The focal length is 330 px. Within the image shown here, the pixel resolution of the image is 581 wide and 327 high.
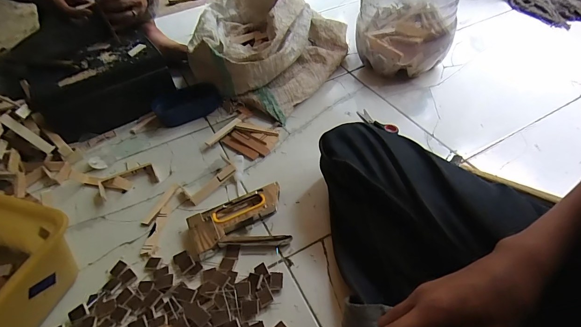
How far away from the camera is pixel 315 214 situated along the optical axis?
0.58 meters

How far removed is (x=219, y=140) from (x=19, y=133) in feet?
1.28

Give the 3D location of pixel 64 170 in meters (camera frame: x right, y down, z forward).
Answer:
(-0.484, 0.014, 0.721)

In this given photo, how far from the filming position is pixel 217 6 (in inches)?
39.02

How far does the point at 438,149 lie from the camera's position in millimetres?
654

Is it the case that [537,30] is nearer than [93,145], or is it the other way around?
[93,145]

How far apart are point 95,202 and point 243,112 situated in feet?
1.18

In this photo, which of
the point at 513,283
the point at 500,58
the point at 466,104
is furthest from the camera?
the point at 500,58

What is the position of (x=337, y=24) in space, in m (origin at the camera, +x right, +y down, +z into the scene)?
(0.135, -0.396, 0.916)

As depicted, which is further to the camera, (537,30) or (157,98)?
(537,30)

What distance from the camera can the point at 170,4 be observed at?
1624mm

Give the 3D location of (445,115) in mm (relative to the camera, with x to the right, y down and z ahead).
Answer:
(347, -106, 712)

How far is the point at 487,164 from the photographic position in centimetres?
61.4

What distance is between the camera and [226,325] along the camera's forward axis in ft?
1.49

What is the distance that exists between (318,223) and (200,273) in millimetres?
210

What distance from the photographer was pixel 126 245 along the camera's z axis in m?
0.58

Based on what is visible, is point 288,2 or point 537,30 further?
point 537,30

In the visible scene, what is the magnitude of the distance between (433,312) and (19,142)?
81.6 cm

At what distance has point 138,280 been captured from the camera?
0.52 m

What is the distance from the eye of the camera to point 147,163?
0.69m

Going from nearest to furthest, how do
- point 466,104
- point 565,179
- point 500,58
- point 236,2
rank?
point 565,179
point 466,104
point 500,58
point 236,2

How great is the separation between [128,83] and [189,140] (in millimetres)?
187

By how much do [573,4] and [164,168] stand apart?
1.24 meters
